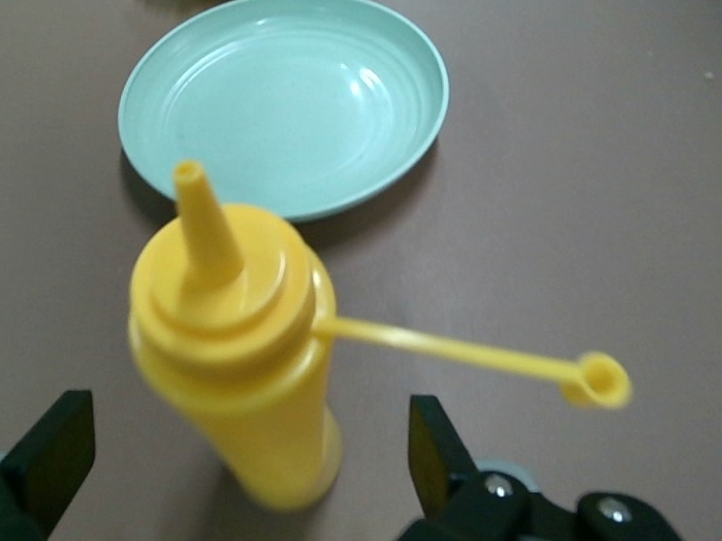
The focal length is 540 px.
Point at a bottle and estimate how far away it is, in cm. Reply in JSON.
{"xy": [230, 291], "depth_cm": 10.9}
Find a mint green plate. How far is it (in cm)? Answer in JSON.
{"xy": [308, 96], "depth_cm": 34.9}
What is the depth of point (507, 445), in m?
0.221
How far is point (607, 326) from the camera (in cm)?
24.6
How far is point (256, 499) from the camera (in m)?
0.214
